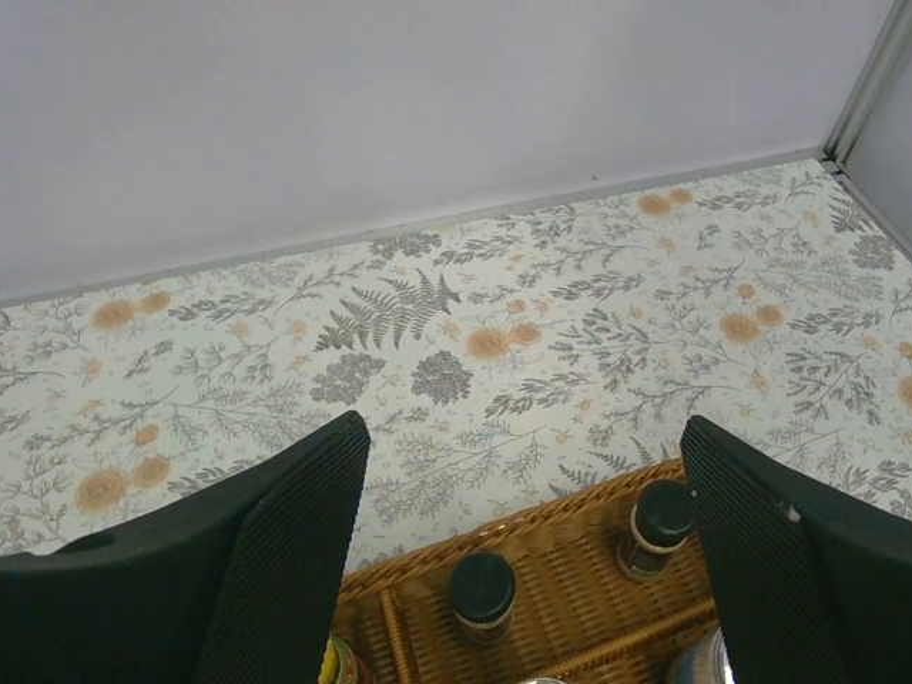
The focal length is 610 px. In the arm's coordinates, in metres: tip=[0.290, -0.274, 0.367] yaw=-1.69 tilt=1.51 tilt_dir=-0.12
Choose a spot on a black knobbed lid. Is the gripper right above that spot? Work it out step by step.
Black knobbed lid: pixel (480, 577)
Spot straight below the gripper: (512, 675)
Gap right in the image ≈ -0.020 m
Gap up in the image ≈ 0.036 m
Image right, in the arm's axes = (cos(yaw), sin(yaw)) = (cos(-1.69), sin(-1.69)) = (-0.119, -0.993)
Image up, in the arm's axes = (-sin(yaw), cos(yaw)) = (0.993, -0.119)
Move = gap right × image right + gap up × image up = -0.020 × (-0.119, -0.993) + 0.036 × (0.993, -0.119) = (0.038, 0.016) m
Target = tip + move = (0.290, -0.274) + (0.038, 0.016) = (0.328, -0.258) m
Length of the move = √(0.038² + 0.016²) = 0.041 m
Lined up (within 0.02 m)? 0.041 ≥ 0.02, so no
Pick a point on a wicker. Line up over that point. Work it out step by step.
Wicker: pixel (589, 619)
Spot straight below the gripper: (512, 675)
Gap right in the image ≈ 0.057 m
Gap up in the image ≈ 0.037 m
Image right, in the arm's axes = (cos(yaw), sin(yaw)) = (cos(-1.69), sin(-1.69)) = (-0.119, -0.993)
Image up, in the arm's axes = (-sin(yaw), cos(yaw)) = (0.993, -0.119)
Move = gap right × image right + gap up × image up = 0.057 × (-0.119, -0.993) + 0.037 × (0.993, -0.119) = (0.030, -0.061) m
Target = tip + move = (0.290, -0.274) + (0.030, -0.061) = (0.320, -0.335) m
Length of the move = √(0.030² + (-0.061)²) = 0.068 m
Lined up to begin with (within 0.02 m)? 0.068 ≥ 0.02, so no
